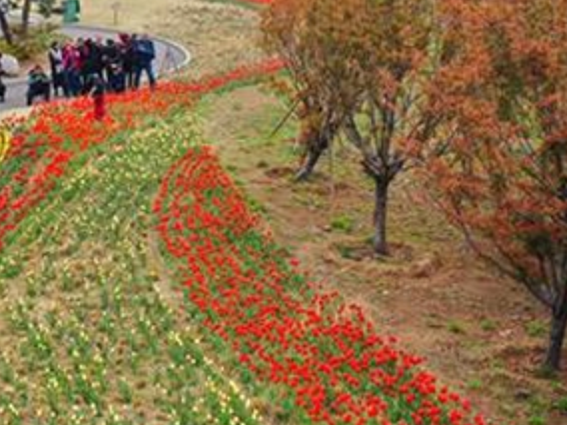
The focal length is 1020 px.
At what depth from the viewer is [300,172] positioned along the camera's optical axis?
64.7ft

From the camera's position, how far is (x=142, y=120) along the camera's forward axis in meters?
22.1

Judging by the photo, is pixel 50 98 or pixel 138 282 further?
pixel 50 98

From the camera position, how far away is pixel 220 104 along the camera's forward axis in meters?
25.7

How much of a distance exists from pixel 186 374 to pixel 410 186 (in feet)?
28.7

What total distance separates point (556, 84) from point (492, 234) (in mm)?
1770

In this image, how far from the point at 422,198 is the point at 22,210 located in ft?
23.5

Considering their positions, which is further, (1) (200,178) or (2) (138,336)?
(1) (200,178)

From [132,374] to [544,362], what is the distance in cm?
483

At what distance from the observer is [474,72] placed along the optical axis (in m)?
12.0

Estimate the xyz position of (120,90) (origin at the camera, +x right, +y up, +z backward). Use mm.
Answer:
(-4251, 3191, -26429)

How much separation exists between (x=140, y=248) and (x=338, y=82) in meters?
4.33

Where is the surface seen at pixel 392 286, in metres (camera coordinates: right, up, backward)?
(1.49, -1.03, -14.75)

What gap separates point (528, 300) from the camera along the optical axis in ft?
48.4

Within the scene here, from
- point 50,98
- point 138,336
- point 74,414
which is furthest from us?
point 50,98

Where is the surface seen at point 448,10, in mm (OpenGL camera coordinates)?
(2205, 2748, -14321)

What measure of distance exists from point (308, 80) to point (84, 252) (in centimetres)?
518

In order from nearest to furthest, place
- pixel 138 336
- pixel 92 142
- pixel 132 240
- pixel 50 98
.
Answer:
1. pixel 138 336
2. pixel 132 240
3. pixel 92 142
4. pixel 50 98

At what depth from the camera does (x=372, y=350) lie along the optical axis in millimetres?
12398

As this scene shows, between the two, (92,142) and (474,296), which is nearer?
(474,296)

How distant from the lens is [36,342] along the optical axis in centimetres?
1215

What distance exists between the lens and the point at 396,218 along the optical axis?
18.0m

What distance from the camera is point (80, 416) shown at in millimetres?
10646
